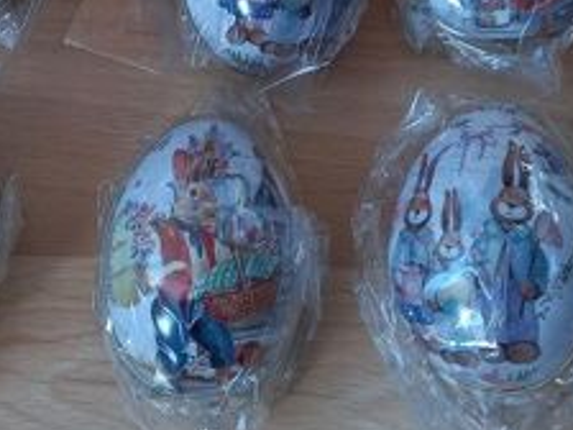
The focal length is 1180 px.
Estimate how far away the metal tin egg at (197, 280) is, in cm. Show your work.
Opposite edges: (210, 111), (210, 408)
Physical size ≈ 6.8 cm
Size in the image = 408 - 111 = 297 px
Distance from the camera = focal length · physical size / size in the image = 1180 · 6.8 / 297 = 27.0 cm
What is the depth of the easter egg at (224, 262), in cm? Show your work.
Opposite edges: (220, 111), (220, 411)
Physical size ≈ 6.9 cm
Size in the image = 411 - 111 = 300 px
Distance from the camera = focal length · physical size / size in the image = 1180 · 6.9 / 300 = 27.1 cm
